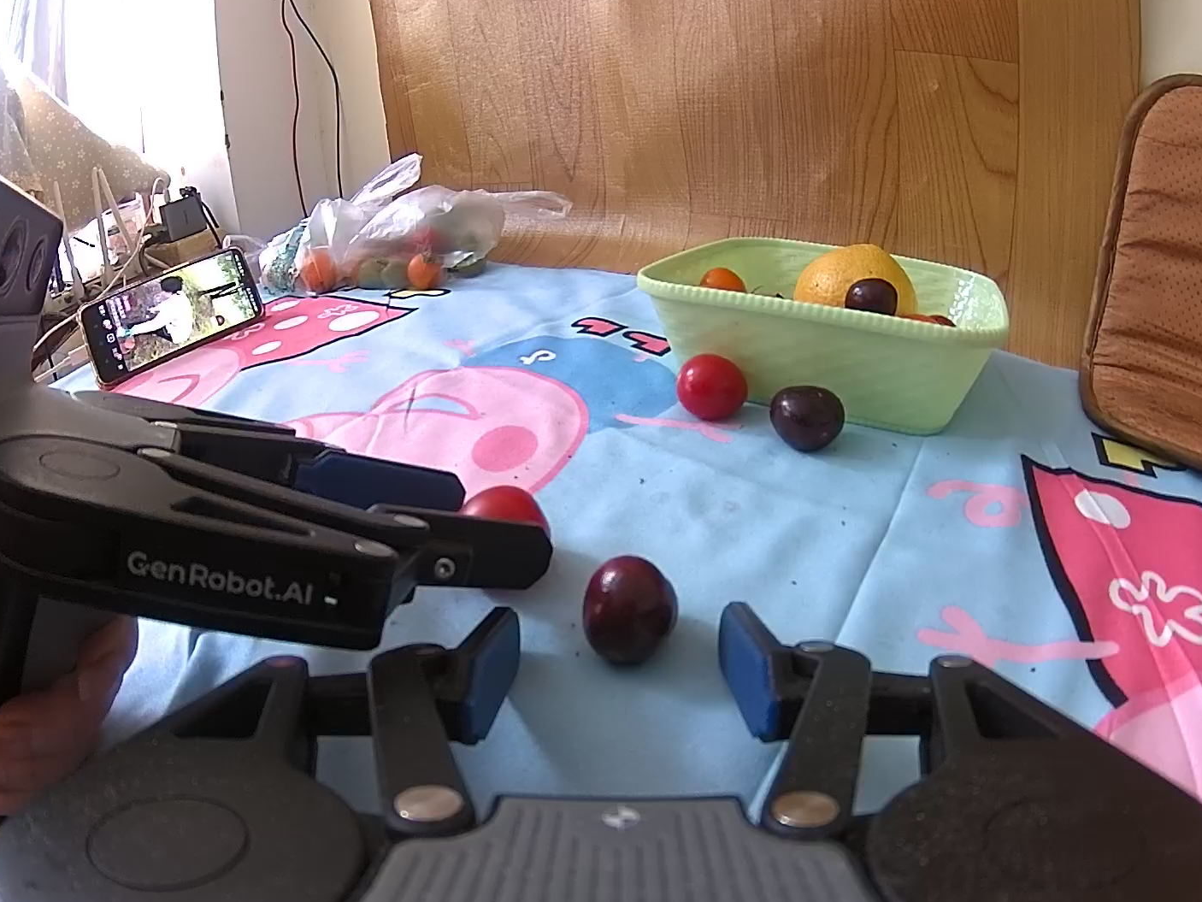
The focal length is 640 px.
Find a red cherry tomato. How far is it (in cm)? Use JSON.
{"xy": [710, 386], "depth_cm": 25.7}
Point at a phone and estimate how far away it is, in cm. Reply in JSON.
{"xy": [154, 321], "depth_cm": 40.1}
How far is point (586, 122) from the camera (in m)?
0.507
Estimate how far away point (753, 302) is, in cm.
24.1
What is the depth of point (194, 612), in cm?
8.7
